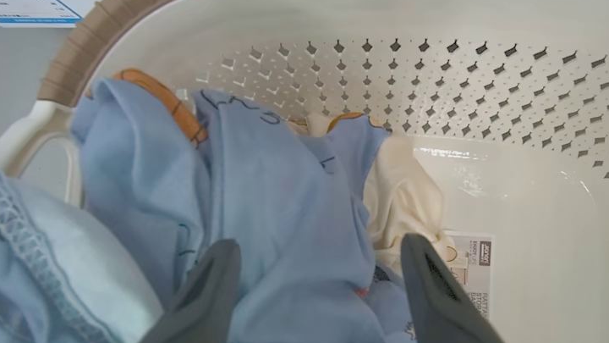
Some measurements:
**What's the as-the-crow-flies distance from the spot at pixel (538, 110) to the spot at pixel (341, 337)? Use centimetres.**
15.8cm

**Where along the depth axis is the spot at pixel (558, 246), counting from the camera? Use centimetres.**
23.1cm

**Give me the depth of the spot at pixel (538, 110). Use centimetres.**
20.9cm

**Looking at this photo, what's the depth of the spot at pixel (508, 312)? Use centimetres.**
23.0cm

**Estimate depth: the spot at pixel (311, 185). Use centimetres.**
13.1cm

